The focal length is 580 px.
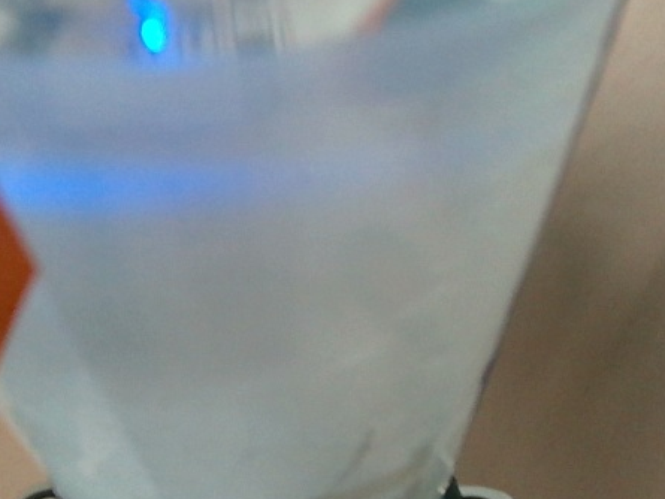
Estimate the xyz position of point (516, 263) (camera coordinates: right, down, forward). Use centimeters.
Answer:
(9.7, 0.7, 30.9)

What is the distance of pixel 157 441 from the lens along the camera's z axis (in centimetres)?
13.4

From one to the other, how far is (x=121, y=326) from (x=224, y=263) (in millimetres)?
33

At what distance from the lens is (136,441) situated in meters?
0.137

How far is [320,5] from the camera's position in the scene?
0.759 ft

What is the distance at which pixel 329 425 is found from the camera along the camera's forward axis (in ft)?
0.475

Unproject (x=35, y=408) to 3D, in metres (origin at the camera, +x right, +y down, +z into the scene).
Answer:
(-0.078, 0.042, 0.149)

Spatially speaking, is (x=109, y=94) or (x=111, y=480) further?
(x=109, y=94)

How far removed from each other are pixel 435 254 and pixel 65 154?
13.6cm

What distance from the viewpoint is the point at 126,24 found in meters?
0.196

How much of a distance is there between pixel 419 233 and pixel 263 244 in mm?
71

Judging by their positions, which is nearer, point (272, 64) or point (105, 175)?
point (105, 175)

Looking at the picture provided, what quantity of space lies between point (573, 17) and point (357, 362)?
31.4 centimetres

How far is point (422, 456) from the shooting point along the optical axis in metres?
0.142

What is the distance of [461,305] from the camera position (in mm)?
251

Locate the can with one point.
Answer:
(266, 260)

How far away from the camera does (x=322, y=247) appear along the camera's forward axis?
0.595ft

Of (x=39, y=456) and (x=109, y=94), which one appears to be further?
(x=109, y=94)
